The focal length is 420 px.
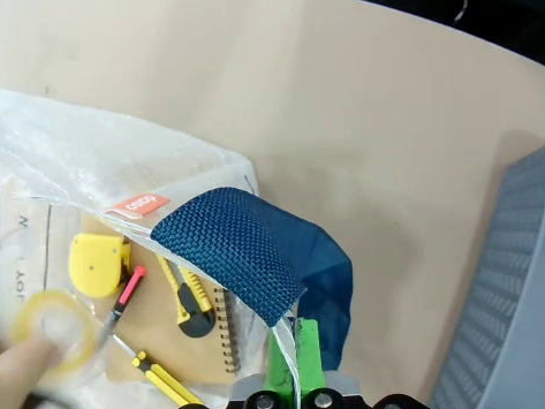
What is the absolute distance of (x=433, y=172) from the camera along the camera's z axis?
35.5 centimetres

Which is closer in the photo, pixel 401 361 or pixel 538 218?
pixel 538 218

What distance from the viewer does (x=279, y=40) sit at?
1.224 feet

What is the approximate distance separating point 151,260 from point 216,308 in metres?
0.07

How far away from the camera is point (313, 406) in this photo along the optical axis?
9.3 centimetres

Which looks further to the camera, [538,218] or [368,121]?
[368,121]

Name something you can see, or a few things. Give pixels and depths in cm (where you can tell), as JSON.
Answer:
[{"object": "notebook", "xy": [211, 341], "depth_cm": 34.6}, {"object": "blue handle", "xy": [244, 254]}, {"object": "cutter", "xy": [188, 301], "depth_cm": 33.4}, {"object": "yellow tape measure", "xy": [100, 263], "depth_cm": 34.5}]

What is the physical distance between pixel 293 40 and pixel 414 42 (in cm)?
11.4

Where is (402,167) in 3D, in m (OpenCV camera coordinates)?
(0.115, -0.034, 0.359)

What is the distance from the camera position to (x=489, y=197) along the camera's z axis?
0.35 metres

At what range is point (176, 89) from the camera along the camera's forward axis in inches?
15.00

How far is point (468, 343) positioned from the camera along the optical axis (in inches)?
11.66

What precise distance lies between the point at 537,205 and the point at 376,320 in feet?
0.57

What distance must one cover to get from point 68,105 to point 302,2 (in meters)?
0.26

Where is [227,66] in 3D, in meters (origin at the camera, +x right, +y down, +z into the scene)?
(-0.042, -0.130, 0.377)

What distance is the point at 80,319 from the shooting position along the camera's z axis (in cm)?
35.2

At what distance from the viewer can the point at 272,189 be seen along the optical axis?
36.6 cm
